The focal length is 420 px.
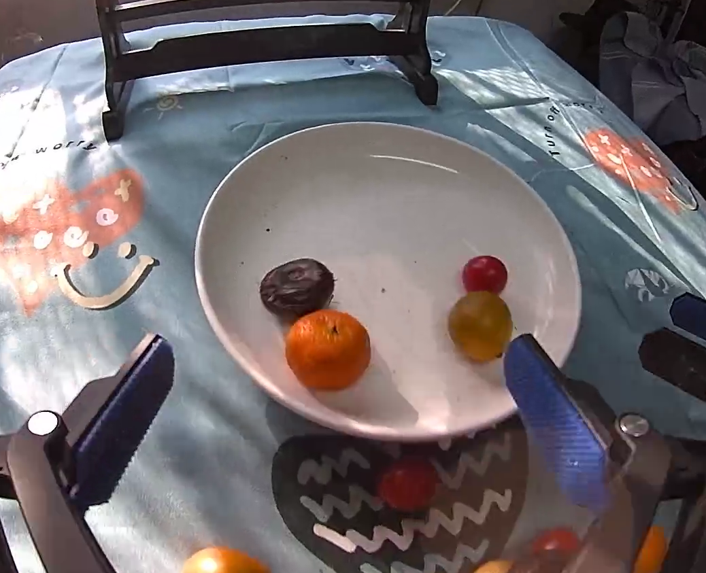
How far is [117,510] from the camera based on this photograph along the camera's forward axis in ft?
0.585

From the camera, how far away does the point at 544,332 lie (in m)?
0.254

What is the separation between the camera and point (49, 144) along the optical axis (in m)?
0.320

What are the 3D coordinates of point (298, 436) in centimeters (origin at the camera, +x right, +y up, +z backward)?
(-2.9, -8.3, -21.9)

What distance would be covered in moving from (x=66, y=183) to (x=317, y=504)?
0.315 m

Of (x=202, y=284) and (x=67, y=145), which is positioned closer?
(x=202, y=284)

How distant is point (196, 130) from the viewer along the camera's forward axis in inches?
13.57

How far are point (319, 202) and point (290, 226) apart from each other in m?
0.032

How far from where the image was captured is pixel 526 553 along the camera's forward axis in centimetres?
19.0

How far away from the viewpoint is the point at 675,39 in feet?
3.090

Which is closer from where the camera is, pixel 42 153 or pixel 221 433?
pixel 221 433

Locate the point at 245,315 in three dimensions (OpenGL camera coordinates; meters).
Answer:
(-0.063, -0.018, -0.241)

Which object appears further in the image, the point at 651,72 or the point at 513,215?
the point at 651,72

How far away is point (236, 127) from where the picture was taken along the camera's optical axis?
0.352 meters

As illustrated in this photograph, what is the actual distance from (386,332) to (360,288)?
0.036 meters

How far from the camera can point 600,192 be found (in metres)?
0.354

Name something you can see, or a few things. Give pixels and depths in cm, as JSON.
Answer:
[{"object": "round painted screen", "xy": [269, 45], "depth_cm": 38.8}, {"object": "white plate", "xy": [384, 153], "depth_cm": 33.7}, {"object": "small red tomato", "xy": [484, 274], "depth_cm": 26.6}, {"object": "dark wrinkled fruit", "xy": [296, 286], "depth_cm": 23.8}, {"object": "light blue printed cloth", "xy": [18, 330], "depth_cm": 21.8}, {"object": "yellow-green fruit", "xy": [481, 324], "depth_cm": 22.9}]

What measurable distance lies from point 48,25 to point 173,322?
39.97 inches
